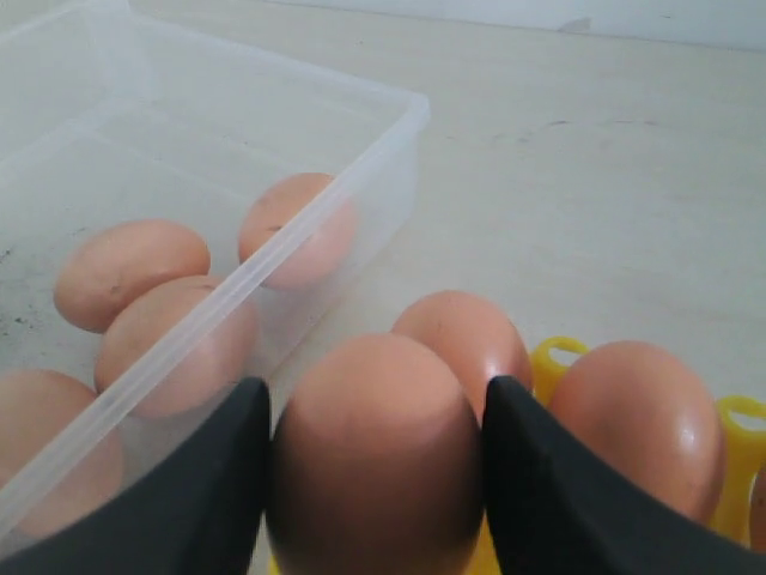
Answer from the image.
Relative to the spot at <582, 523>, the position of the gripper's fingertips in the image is higher.
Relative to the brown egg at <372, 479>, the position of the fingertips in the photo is higher.
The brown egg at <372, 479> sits 3.0 cm from the gripper's fingertips.
